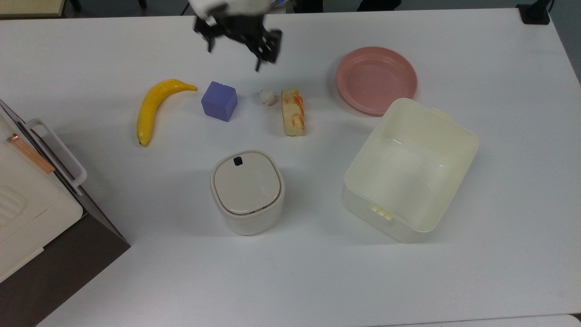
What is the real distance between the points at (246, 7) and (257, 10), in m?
0.031
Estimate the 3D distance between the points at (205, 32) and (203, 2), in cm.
16.0
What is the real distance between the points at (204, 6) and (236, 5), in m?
0.045
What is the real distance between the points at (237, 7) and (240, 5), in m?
0.009
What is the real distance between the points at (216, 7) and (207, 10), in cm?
1.3
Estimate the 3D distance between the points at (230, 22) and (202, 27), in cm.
10.2
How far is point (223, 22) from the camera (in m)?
0.618
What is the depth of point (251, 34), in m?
0.657
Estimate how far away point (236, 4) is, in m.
0.559
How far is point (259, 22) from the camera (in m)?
0.627
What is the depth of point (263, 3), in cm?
57.6
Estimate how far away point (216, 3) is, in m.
0.548
